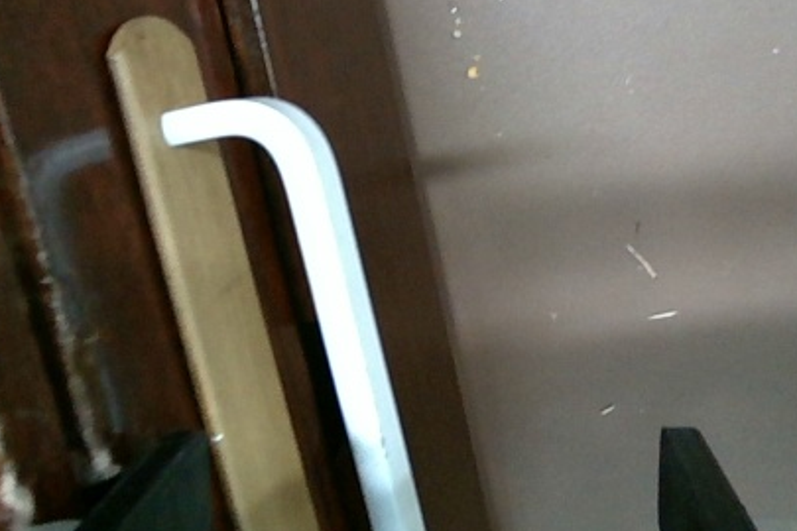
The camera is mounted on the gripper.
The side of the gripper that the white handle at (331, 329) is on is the left.
